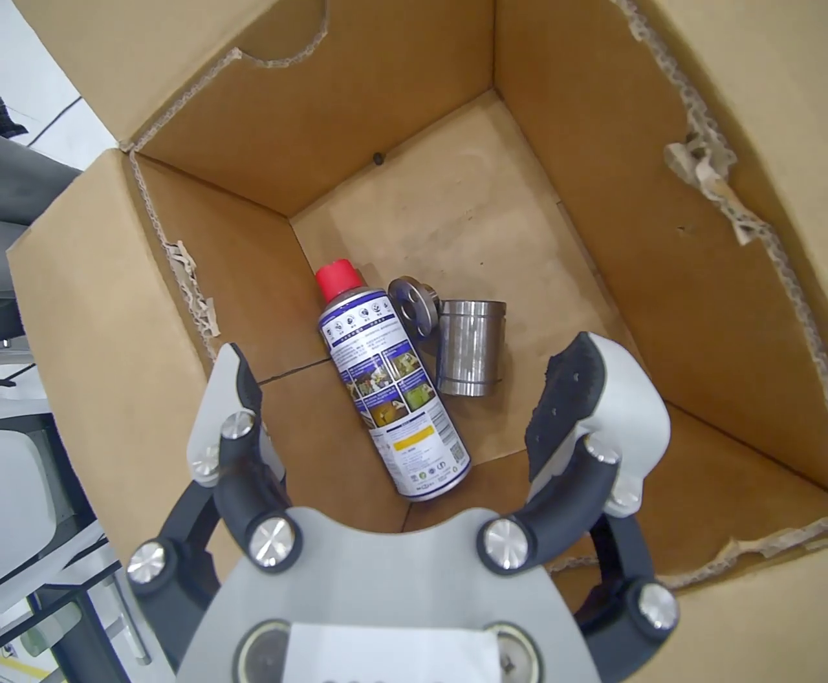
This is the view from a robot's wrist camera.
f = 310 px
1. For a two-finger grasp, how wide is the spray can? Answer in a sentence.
I'd put it at 6.0cm.
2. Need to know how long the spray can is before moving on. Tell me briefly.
About 19.4cm.
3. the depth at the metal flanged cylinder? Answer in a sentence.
I'd say 22.5cm.
